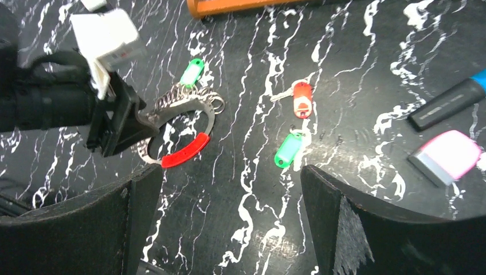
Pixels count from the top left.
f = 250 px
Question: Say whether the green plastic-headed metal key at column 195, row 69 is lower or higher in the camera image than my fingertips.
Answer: Higher

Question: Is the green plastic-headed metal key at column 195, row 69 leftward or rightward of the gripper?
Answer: Left

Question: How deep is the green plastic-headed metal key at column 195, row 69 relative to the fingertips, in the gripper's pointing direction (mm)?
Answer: 244 millimetres

